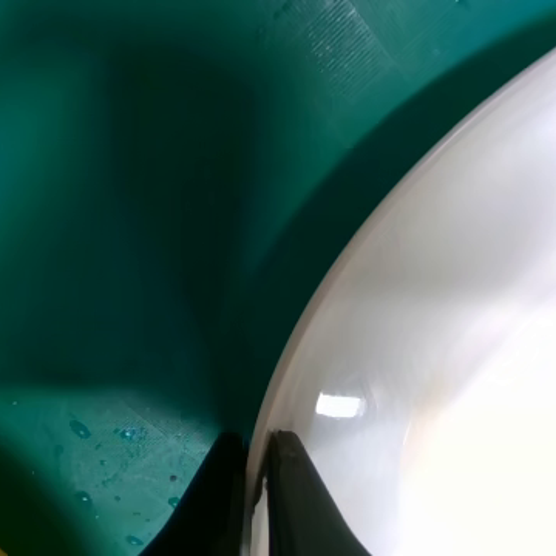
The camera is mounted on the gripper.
by how far is the smeared white plate at pixel (533, 311) above or below the gripper axis in the wrist cam image
(Unit: mm)

27 millimetres up.

lateral offset of the smeared white plate at pixel (533, 311) from the gripper fingers, in mm?

52 millimetres to the right.

How far must you still advance to be level with the smeared white plate at pixel (533, 311), in mm?

9 millimetres.

